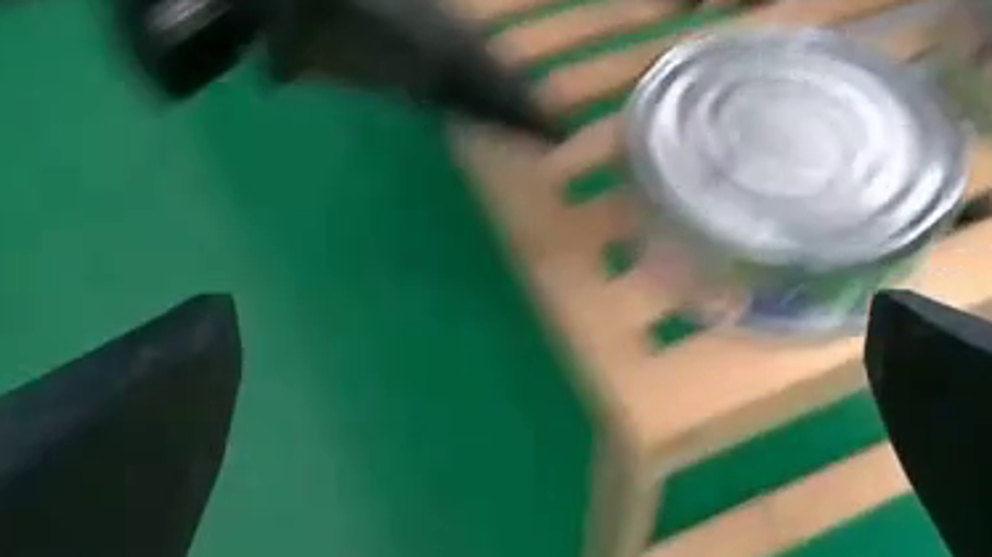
Tell me how wide the tin located at column 791, row 139 is. Use centimetres.
=> 8.1cm
